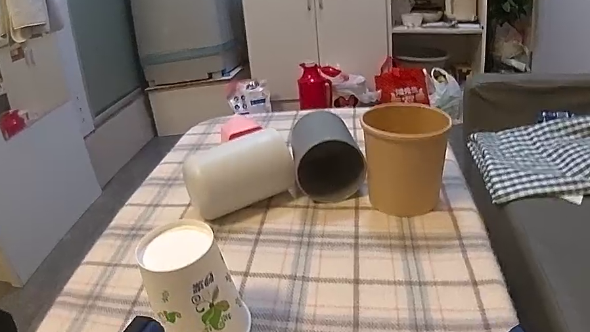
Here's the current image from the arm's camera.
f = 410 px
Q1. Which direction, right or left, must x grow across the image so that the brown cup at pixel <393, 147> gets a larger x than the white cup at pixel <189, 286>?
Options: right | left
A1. right

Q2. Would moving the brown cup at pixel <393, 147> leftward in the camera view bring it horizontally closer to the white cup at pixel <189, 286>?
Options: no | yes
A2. yes

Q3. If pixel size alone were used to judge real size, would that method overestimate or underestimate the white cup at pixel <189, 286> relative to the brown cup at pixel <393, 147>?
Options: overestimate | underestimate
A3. overestimate

